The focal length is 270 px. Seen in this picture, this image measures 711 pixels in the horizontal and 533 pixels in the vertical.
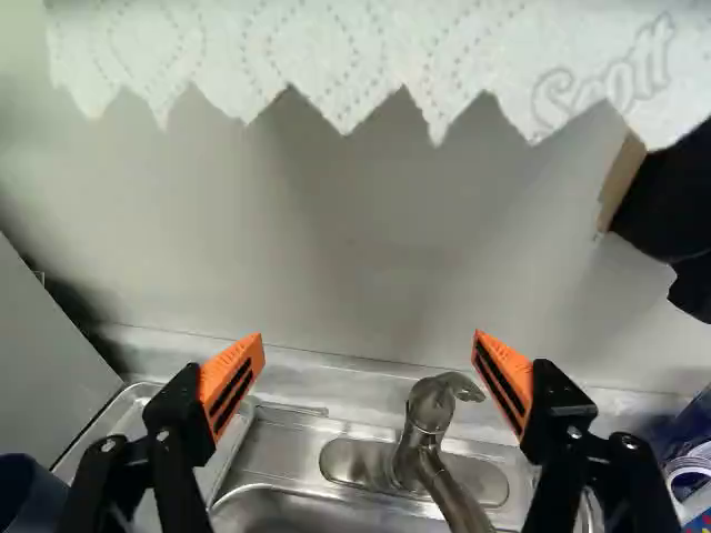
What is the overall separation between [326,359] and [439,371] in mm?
174

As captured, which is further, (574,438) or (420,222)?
(420,222)

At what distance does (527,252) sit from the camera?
277mm

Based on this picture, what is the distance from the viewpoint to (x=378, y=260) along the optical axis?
0.307 meters

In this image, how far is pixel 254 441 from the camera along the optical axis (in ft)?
1.311

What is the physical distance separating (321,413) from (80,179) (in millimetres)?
448

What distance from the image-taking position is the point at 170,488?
0.086 m

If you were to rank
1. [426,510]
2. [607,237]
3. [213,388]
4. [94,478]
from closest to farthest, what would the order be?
[94,478]
[213,388]
[607,237]
[426,510]

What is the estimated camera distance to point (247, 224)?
304 mm

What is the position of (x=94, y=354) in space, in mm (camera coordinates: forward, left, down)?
(383, 399, 117)

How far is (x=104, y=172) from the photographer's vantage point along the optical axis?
11.45 inches

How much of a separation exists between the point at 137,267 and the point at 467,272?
0.440 meters

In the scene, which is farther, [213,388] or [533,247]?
[533,247]

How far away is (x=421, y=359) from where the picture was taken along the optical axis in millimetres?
397

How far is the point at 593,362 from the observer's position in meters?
0.355

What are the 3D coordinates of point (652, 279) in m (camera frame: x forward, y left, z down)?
(0.274, -0.305, 0.004)

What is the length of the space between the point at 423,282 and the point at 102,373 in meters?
0.498

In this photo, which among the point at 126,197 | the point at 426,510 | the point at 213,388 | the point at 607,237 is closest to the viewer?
the point at 213,388

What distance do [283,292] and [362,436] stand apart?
0.253m

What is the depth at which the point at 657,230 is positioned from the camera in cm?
20.7

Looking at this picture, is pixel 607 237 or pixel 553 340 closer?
pixel 607 237

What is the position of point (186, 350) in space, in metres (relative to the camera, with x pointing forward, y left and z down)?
(0.427, 0.290, 0.120)

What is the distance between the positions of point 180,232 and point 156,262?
0.076m
